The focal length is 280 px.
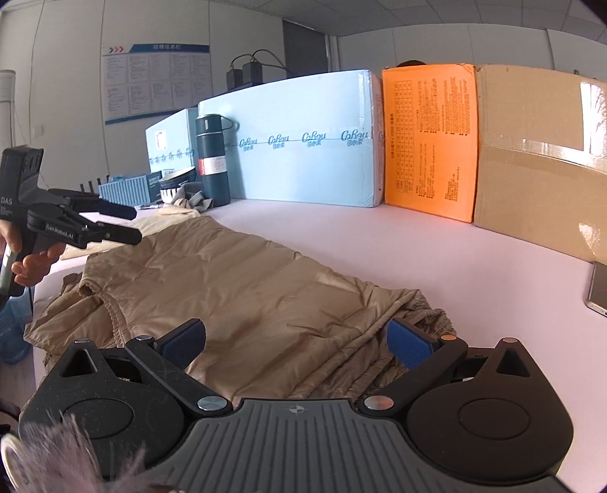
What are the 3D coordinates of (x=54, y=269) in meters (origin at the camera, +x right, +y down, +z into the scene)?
(-0.419, 0.028, 0.362)

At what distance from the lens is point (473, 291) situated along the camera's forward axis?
249 millimetres

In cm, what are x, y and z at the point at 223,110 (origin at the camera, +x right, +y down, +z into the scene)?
(-17.8, -35.7, 63.0)

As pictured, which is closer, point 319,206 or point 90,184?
point 319,206

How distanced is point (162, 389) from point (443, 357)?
0.080m

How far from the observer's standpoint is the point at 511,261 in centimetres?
29.6

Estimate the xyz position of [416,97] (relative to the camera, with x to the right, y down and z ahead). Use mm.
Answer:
(225, -289, 431)

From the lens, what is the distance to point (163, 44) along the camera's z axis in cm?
196.0

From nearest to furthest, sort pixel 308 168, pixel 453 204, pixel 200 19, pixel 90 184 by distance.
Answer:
pixel 453 204 < pixel 308 168 < pixel 90 184 < pixel 200 19

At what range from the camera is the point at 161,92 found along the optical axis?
2.146 metres

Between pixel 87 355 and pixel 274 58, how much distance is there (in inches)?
151.18

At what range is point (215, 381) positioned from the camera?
11.2cm

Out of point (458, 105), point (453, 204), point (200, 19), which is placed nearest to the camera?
point (458, 105)

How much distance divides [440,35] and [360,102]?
397.8 centimetres

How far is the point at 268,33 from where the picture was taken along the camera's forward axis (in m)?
2.772

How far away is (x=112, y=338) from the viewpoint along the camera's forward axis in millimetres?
181

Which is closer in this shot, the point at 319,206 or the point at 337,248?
the point at 337,248

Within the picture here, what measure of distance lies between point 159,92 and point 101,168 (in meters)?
0.904

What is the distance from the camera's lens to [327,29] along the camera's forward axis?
3.275m

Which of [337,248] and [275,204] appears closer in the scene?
[337,248]

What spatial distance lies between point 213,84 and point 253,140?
8.349 feet

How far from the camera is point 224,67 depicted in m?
2.538

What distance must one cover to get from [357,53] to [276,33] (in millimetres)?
1403
